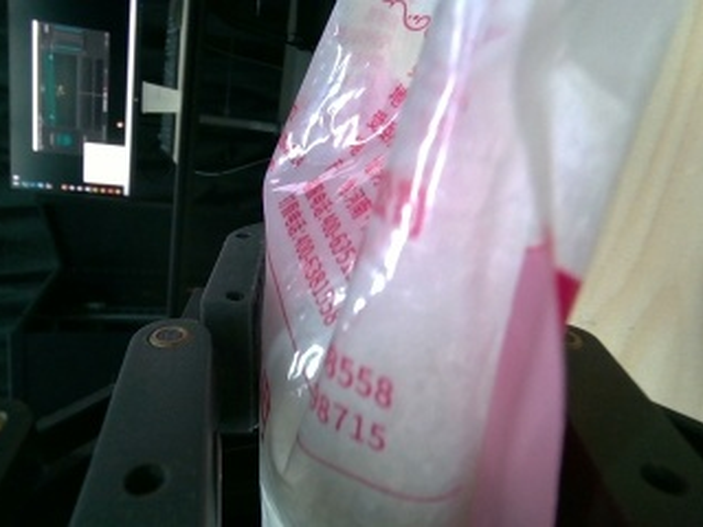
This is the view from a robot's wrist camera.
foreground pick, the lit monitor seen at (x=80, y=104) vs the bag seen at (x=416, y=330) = the bag
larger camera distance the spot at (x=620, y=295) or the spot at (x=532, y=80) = the spot at (x=620, y=295)
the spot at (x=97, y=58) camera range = 1.61 m
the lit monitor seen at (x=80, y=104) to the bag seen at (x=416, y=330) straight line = 1.93 m
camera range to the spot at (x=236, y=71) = 1.58 m
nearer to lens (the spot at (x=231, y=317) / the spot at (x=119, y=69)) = the spot at (x=231, y=317)
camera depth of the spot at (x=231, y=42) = 1.55 m
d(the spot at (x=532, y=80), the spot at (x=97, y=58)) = 1.94 m
